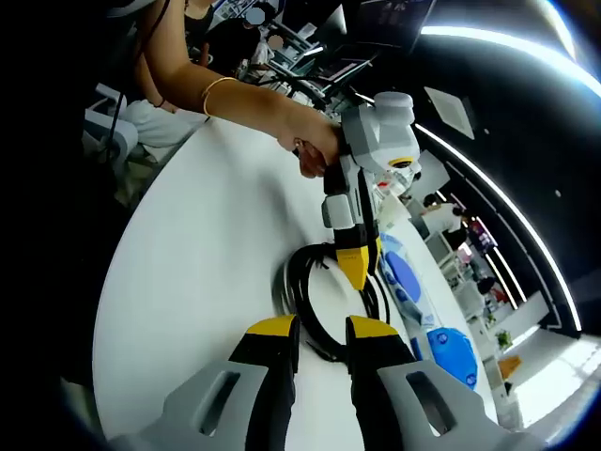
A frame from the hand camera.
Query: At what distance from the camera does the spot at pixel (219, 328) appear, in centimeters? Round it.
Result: 10 centimeters
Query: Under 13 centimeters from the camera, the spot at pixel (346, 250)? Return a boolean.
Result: false
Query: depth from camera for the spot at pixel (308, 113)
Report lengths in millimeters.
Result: 179 millimeters
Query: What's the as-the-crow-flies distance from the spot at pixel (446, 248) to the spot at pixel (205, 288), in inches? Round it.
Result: 112 inches
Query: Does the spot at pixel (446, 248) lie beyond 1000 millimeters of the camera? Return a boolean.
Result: true
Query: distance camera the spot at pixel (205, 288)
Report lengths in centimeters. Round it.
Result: 11 centimeters
